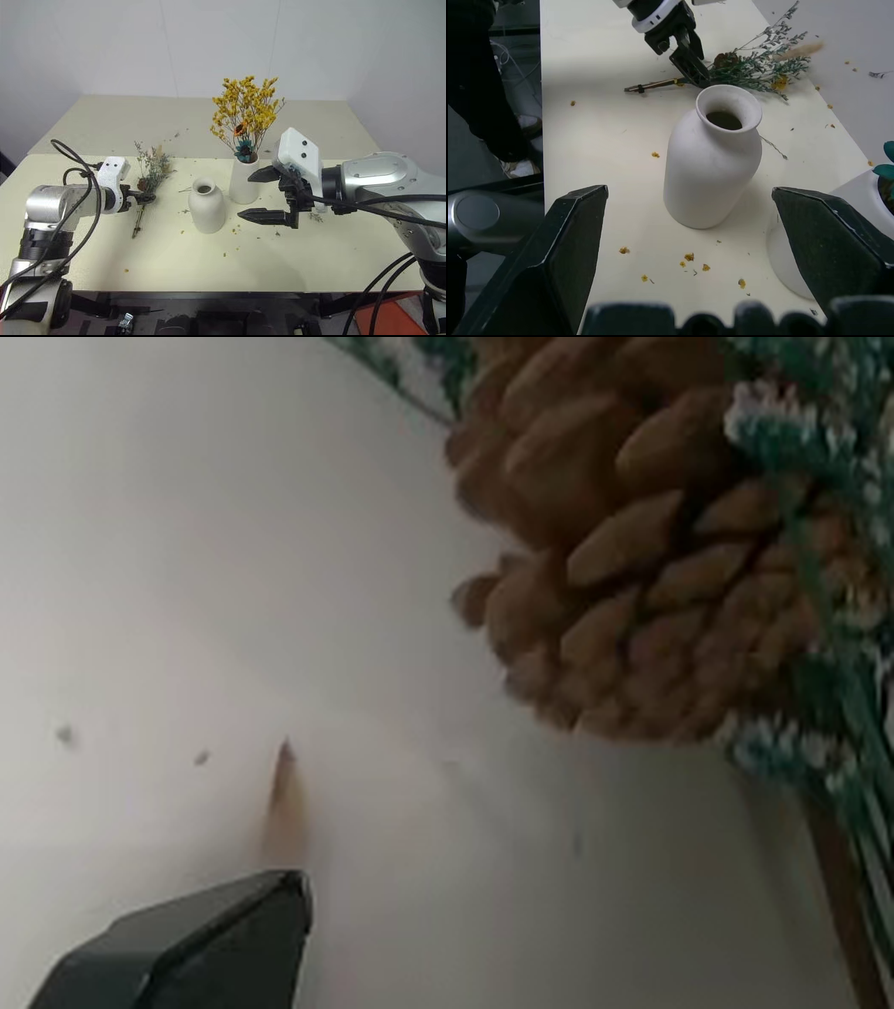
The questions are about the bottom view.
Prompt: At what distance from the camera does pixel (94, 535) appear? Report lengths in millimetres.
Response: Maybe 125 mm.

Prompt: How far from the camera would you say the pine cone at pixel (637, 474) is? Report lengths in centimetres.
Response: That's 9.9 cm.

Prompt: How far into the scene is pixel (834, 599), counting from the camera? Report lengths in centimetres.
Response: I'd estimate 9.6 cm.

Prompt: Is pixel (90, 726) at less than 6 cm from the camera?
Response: No.

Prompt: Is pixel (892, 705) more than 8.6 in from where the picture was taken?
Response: No.

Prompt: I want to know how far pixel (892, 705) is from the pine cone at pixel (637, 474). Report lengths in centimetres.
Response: ~2.6 cm

